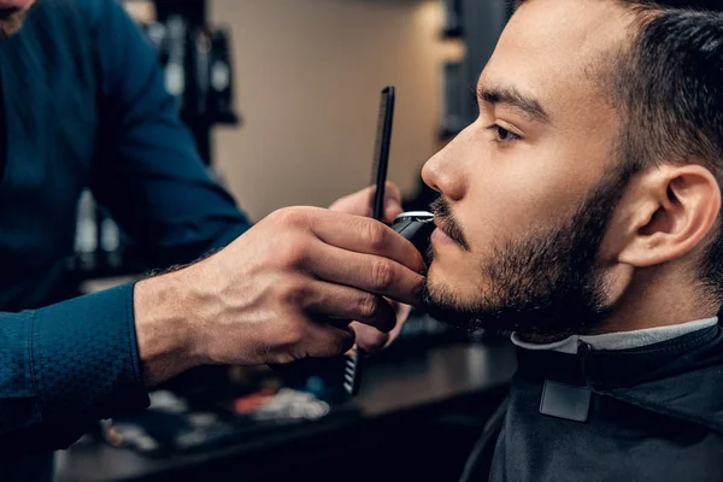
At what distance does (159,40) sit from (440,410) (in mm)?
1662

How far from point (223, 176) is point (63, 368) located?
253 centimetres

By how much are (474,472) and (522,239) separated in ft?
1.38

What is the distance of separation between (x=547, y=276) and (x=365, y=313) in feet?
0.98

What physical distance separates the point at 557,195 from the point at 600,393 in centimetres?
30

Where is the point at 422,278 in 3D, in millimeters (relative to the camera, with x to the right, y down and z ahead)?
(89, 55, 1126)

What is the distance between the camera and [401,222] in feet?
3.96

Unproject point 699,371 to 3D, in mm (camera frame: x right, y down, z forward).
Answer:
(484, 187, 1107)

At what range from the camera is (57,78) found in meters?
1.61

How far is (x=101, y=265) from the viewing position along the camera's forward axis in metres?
2.72

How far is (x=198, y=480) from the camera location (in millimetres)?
2225

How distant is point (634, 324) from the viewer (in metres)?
1.18

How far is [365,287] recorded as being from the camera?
1.05 metres

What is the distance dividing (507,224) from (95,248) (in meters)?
1.92

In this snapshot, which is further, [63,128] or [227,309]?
[63,128]

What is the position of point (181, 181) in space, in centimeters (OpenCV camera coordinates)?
(-40, -13, 170)

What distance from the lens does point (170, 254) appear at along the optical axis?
1.70 meters

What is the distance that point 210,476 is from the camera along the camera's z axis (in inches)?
88.7

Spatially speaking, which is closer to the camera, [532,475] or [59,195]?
[532,475]

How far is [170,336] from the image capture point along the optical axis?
3.58 ft

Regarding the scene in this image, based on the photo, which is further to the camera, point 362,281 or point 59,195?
point 59,195

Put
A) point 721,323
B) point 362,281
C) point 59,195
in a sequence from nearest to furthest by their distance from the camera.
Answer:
point 362,281 → point 721,323 → point 59,195

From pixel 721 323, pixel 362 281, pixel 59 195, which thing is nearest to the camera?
pixel 362 281
